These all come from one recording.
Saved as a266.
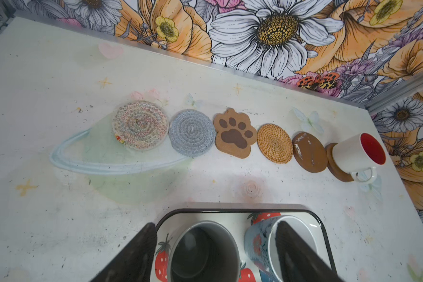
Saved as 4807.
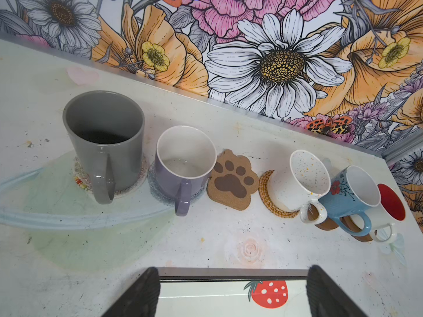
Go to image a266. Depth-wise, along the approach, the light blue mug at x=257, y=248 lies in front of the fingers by 3.2 in.
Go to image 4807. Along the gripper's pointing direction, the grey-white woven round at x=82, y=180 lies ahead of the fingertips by 7.6 in.
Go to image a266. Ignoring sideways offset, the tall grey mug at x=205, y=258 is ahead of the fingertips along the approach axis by 3.8 in.
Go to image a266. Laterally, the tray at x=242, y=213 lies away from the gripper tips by 2.0 in right.
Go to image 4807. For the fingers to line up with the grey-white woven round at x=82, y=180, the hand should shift 8.7 in left.
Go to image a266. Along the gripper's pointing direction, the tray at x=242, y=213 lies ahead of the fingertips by 6.3 in.
